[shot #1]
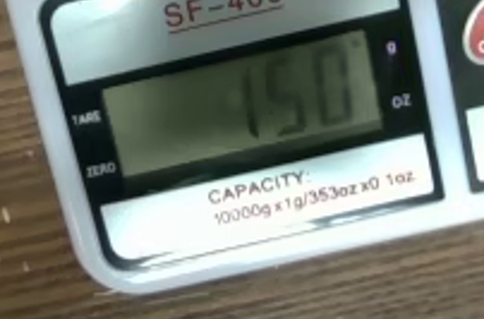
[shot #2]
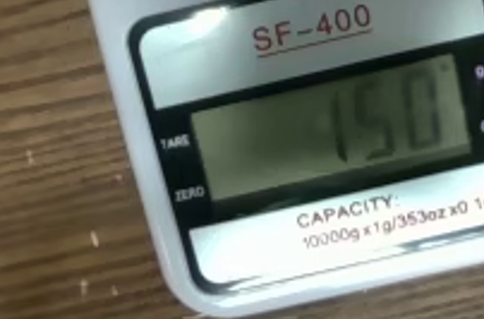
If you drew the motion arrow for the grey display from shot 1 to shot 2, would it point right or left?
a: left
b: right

b: right

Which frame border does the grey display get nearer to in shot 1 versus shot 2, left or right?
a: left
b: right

a: left

